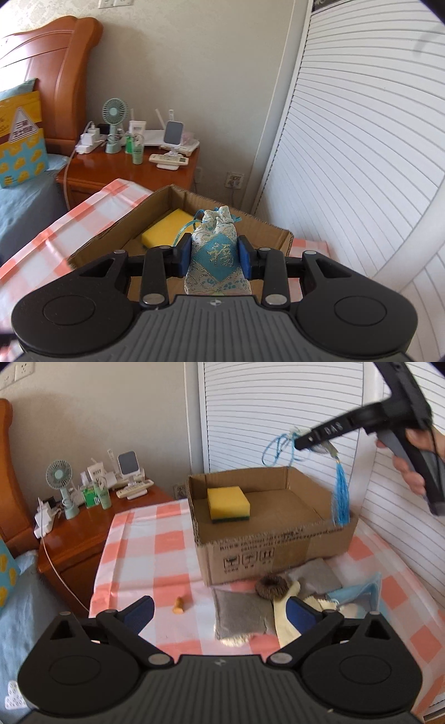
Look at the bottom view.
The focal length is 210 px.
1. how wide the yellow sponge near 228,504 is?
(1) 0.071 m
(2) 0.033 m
1
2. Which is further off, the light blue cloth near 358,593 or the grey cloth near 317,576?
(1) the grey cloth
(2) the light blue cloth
1
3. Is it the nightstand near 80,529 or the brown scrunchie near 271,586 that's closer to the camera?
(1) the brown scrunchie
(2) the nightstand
1
